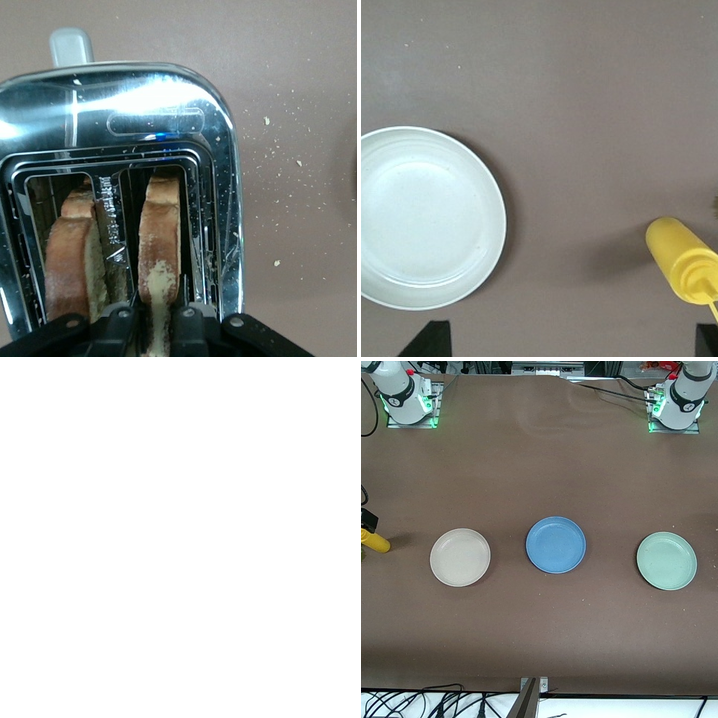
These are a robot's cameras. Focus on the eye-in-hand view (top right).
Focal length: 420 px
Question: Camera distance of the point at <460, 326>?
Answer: 50.2 cm.

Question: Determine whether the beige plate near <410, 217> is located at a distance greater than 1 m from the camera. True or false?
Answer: False.

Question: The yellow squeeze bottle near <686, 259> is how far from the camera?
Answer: 33.0 cm.

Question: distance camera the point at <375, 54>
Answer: 47.0 cm.

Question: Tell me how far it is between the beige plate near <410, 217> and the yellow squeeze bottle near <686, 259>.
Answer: 30.5 cm.

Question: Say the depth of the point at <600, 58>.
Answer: 44.4 cm.

